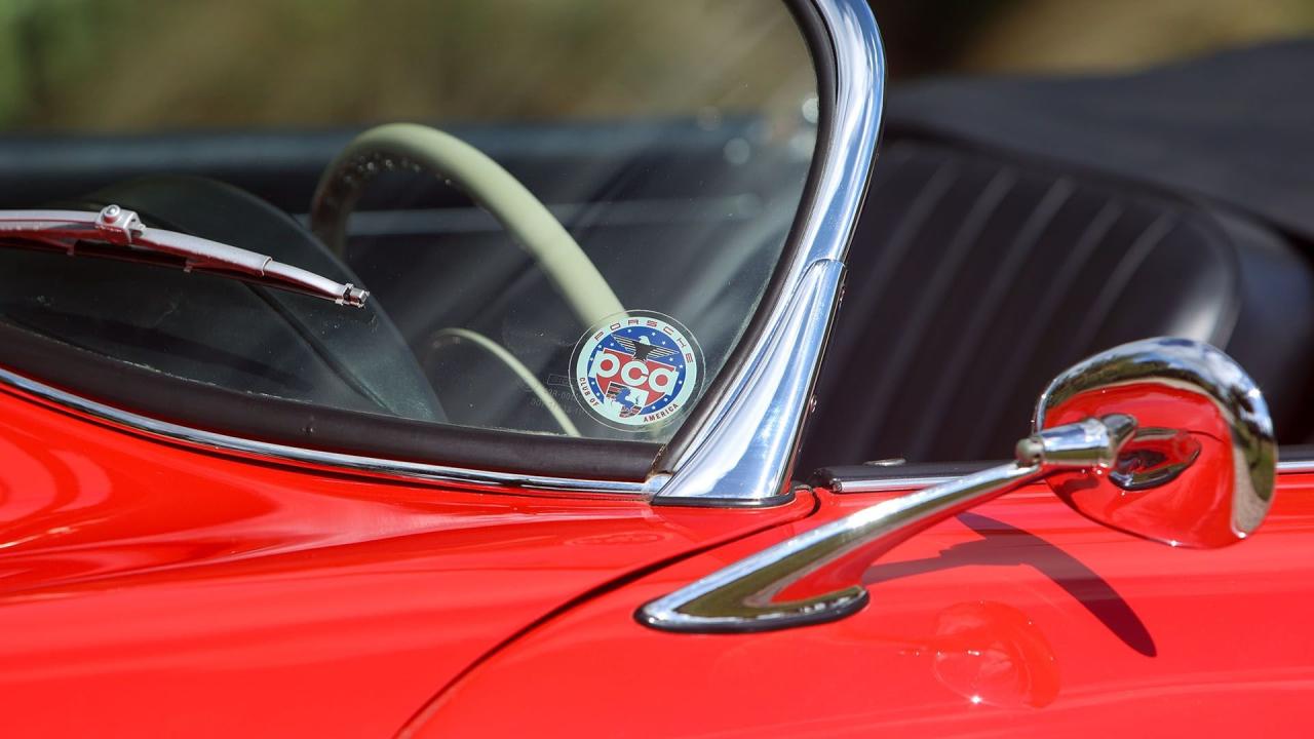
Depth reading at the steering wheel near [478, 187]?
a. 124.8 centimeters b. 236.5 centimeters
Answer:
a.
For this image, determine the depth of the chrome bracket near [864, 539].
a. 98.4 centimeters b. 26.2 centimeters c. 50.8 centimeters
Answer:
a.
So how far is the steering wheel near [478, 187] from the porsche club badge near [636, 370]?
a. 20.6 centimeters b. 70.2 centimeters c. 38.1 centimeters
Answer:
a.
